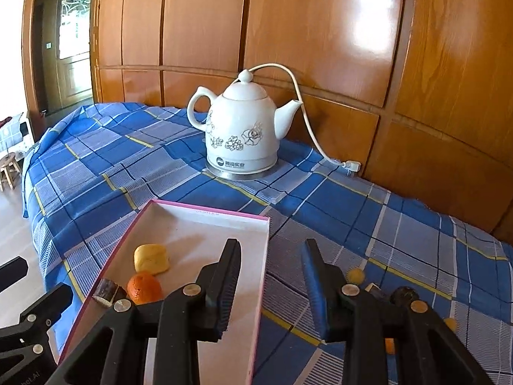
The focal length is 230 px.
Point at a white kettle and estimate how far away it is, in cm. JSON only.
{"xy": [244, 129], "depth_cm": 39.4}
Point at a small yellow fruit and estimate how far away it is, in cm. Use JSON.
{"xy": [151, 259], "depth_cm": 24.4}
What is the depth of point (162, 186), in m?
0.401
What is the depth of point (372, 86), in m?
0.421
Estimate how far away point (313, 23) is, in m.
0.416
